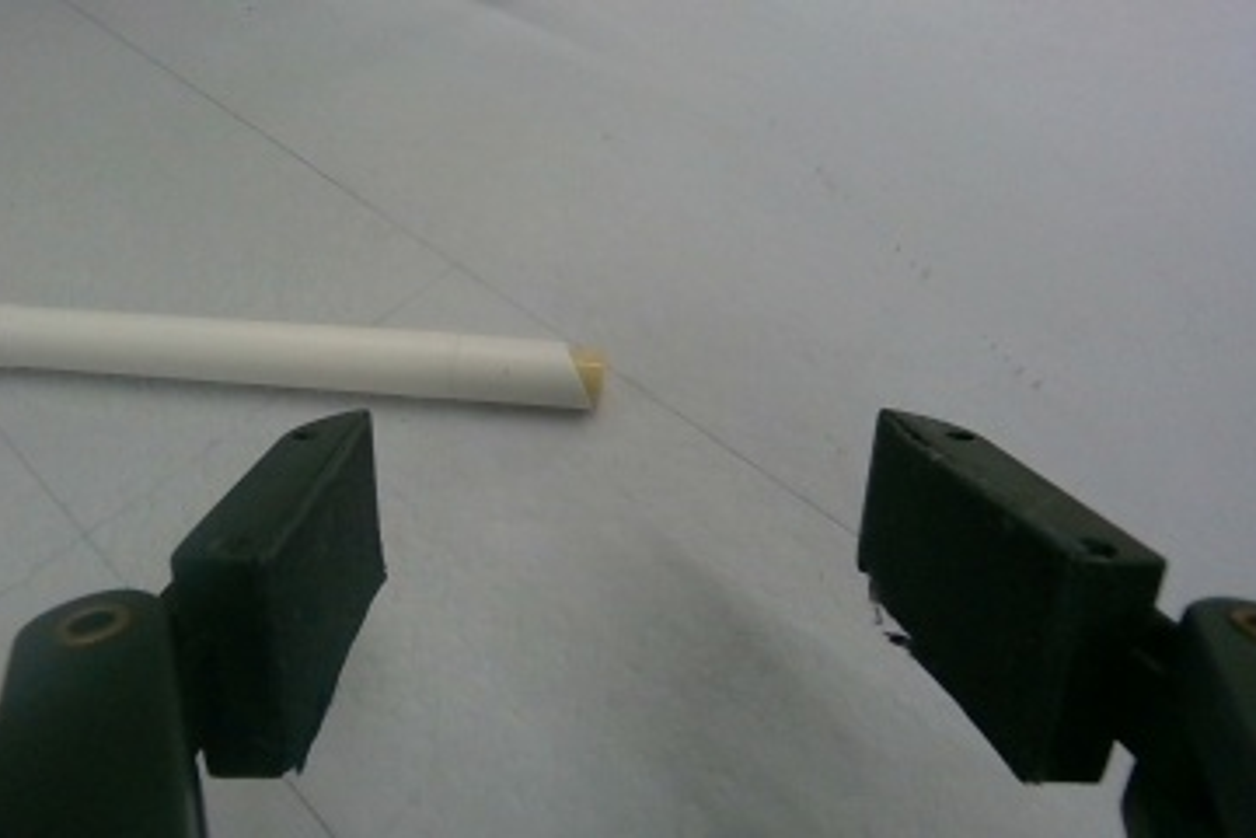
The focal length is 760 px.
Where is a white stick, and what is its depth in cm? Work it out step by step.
Position in the image: (434, 364)
Edge pixels: (231, 383), (235, 324)
Apparent size = sqrt((235 - 231)**2 + (383 - 324)**2) = 59 px
True size ~ 1.2 cm
Distance from the camera = focal length * true size / apparent size = 760 * 1.2 / 59 = 15.5 cm
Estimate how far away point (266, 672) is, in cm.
6.9
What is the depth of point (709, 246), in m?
0.18
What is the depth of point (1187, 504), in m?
0.14
